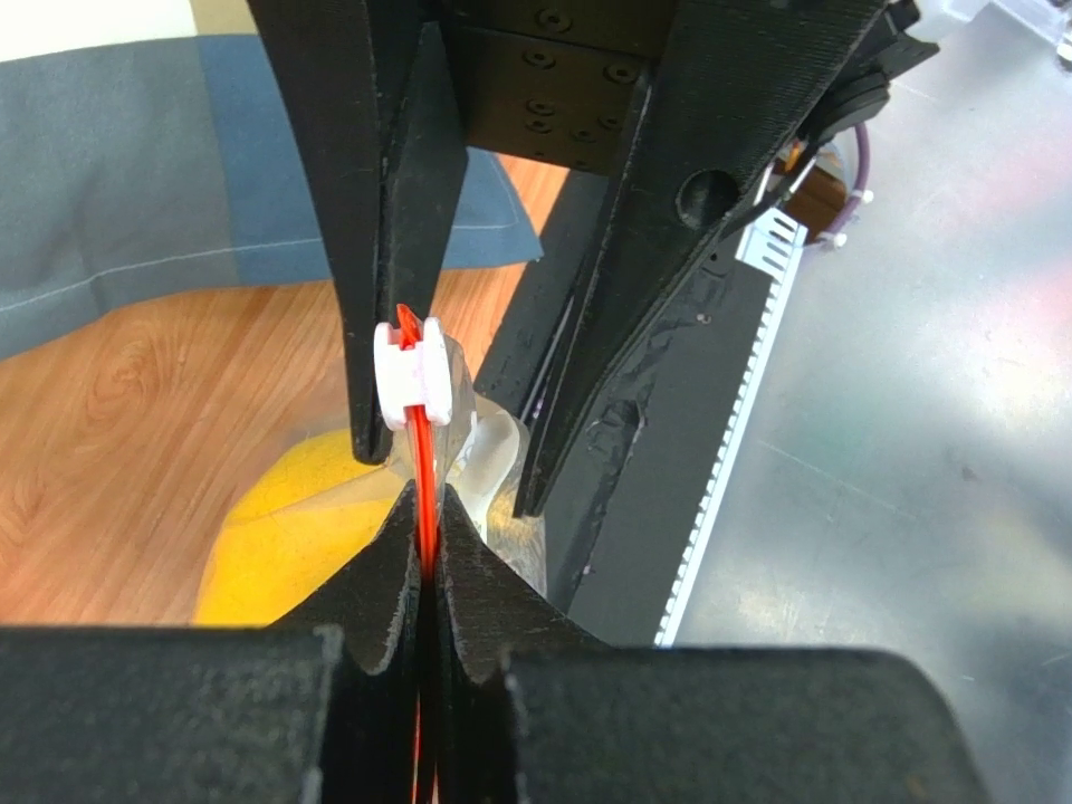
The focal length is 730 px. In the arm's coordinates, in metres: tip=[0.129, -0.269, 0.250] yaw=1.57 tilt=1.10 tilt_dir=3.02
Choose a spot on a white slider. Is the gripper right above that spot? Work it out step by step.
White slider: at (410, 365)
Going straight down, the gripper lands at: (326, 539)
Error right in the picture ≈ -0.012 m, after correcting for the viewing angle (in raw pixels, the point is right of the landing spot)
Error up in the picture ≈ 0.019 m
Picture right, in the arm's axes = (cos(yaw), sin(yaw)) = (cos(1.57), sin(1.57)) = (0.001, 1.000)
Picture up, in the arm's axes = (-sin(yaw), cos(yaw)) = (-1.000, 0.001)
Move = error right × picture right + error up × picture up = -0.012 × (0.001, 1.000) + 0.019 × (-1.000, 0.001) = (-0.019, -0.012) m
Target = tip + move = (0.129, -0.269) + (-0.019, -0.012) = (0.110, -0.281) m
Distance to move = √((-0.019)² + (-0.012)²) = 0.022 m
Lined up (within 0.02 m)? 0.022 ≥ 0.02, so no
